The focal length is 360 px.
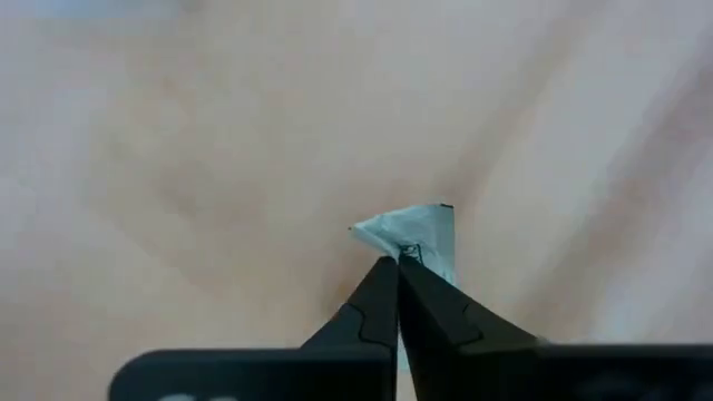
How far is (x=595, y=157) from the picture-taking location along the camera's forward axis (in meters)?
0.134

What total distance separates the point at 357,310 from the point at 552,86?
116 millimetres

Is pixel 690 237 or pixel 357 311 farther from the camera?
pixel 690 237

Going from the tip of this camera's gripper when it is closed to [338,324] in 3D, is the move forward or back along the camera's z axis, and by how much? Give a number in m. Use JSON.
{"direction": "back", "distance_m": 0.044}

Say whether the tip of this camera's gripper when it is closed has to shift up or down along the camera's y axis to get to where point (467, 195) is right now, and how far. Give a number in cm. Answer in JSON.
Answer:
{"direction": "up", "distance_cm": 2.2}

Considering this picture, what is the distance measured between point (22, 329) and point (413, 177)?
162 millimetres

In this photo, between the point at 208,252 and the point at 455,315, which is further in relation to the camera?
the point at 208,252

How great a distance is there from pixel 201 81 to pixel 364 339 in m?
0.120

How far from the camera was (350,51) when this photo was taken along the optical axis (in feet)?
0.446

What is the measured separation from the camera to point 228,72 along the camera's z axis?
137mm

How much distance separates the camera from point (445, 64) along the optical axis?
13.5 centimetres

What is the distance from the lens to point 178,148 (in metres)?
0.137

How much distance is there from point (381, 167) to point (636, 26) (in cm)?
10.9

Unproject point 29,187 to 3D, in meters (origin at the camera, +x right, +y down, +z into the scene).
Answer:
(-0.128, -0.006, 0.139)

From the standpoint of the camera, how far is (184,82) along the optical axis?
137 mm

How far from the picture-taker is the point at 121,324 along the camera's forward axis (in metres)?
0.138

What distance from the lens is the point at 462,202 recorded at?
13.5 cm

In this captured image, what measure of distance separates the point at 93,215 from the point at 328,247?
0.302 feet

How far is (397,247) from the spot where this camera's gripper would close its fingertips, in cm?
0.6

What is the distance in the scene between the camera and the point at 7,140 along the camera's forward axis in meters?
0.138

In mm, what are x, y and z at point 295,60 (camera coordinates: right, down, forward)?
(-24, -54, 136)

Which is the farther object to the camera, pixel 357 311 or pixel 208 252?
pixel 208 252

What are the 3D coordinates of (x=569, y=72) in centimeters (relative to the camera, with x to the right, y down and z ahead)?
(7.9, -4.9, 13.4)

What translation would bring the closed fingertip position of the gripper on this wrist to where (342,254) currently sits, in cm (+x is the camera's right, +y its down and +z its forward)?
(-1.6, 0.0, 2.7)

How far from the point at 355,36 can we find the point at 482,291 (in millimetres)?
107
